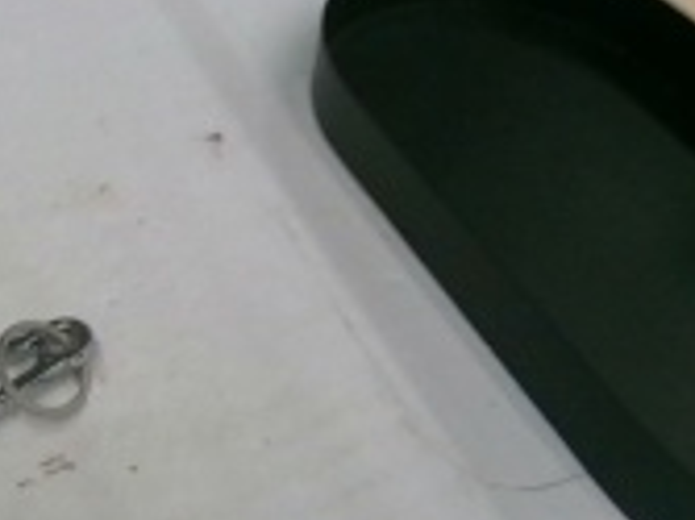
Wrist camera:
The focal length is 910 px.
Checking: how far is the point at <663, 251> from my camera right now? It's 13 in away.
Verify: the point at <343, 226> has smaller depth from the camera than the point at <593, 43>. Yep
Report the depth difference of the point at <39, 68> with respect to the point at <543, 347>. Looks like 3 in.
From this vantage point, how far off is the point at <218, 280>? Its depth is about 11 in.
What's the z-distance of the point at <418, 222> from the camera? The camera is 12 in from the point at <418, 222>.
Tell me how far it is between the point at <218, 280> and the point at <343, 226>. The distance is about 2 in.
